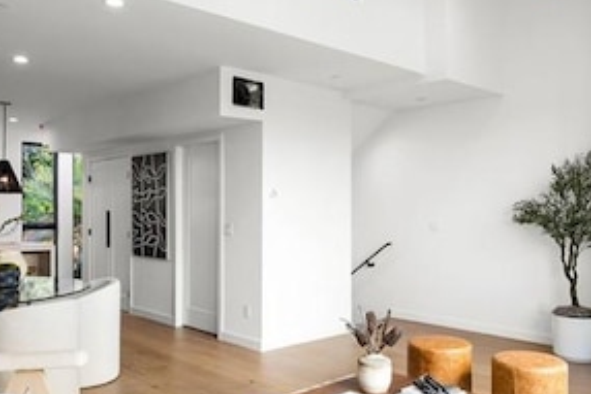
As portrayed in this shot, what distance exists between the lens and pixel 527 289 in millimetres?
6060

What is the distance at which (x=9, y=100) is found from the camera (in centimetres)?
703

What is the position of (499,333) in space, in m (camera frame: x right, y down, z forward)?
(2.14, 1.44, 6.25)

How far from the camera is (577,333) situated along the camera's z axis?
524 centimetres

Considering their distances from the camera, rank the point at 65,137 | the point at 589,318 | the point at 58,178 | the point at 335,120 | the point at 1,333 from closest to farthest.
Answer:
1. the point at 1,333
2. the point at 589,318
3. the point at 335,120
4. the point at 65,137
5. the point at 58,178

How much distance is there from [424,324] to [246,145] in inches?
115

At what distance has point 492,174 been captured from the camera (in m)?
6.35

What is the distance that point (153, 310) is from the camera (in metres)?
7.05

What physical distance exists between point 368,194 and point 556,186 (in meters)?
2.48

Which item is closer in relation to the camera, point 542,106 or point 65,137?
point 542,106

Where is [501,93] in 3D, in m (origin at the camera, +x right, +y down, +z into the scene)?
(2.10, -1.04, 6.20)

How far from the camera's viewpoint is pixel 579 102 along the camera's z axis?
5.79 m

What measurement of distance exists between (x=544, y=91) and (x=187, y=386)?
4386 mm

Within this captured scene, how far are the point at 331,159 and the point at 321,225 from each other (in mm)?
697

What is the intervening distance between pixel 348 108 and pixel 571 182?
2330 millimetres

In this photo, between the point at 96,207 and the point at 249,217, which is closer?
the point at 249,217

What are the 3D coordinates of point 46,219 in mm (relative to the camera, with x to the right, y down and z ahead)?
(-4153, 404, 10110)

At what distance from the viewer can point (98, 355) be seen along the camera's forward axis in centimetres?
441

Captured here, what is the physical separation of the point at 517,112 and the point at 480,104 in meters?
0.43

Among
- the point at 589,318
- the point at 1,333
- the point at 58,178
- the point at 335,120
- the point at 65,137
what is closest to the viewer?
the point at 1,333

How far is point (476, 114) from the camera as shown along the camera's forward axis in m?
6.49

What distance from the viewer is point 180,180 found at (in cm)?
669

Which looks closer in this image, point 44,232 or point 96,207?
point 96,207
